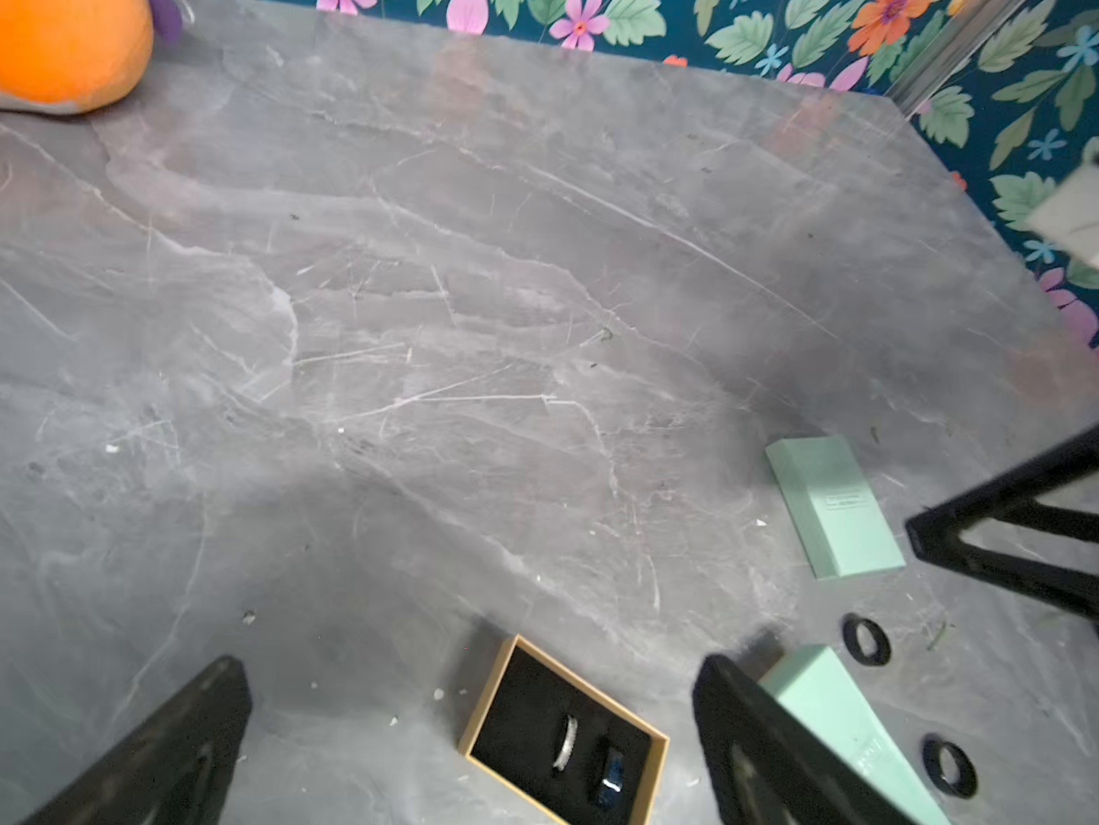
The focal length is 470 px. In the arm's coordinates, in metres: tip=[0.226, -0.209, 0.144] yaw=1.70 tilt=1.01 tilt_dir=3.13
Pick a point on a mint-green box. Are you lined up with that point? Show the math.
Mint-green box: at (844, 531)
Where the gripper would land if lowered straight down: (413, 693)
Gap right in the image ≈ 0.247 m
Gap up in the image ≈ 0.078 m
Image right, in the arm's axes = (cos(yaw), sin(yaw)) = (cos(1.70), sin(1.70)) = (-0.129, 0.992)
Image up, in the arm's axes = (-sin(yaw), cos(yaw)) = (-0.992, -0.129)
Move = gap right · image right + gap up · image up = 0.247 · (-0.129, 0.992) + 0.078 · (-0.992, -0.129) = (-0.109, 0.235) m
Goal = tip + move = (0.226, -0.209) + (-0.109, 0.235) = (0.117, 0.026) m
Distance to move = √((-0.109)² + 0.235²) = 0.259 m
Lined up (within 0.02 m)? 0.259 ≥ 0.02, so no
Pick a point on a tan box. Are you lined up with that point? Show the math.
Tan box: at (649, 781)
Where the gripper would land if lowered straight down: (413, 693)
Gap right in the image ≈ 0.100 m
Gap up in the image ≈ -0.030 m
Image right, in the arm's axes = (cos(yaw), sin(yaw)) = (cos(1.70), sin(1.70)) = (-0.129, 0.992)
Image up, in the arm's axes = (-sin(yaw), cos(yaw)) = (-0.992, -0.129)
Move = gap right · image right + gap up · image up = 0.100 · (-0.129, 0.992) + (-0.030) · (-0.992, -0.129) = (0.017, 0.103) m
Goal = tip + move = (0.226, -0.209) + (0.017, 0.103) = (0.243, -0.106) m
Distance to move = √(0.017² + 0.103²) = 0.104 m
Lined up (within 0.02 m)? 0.104 ≥ 0.02, so no
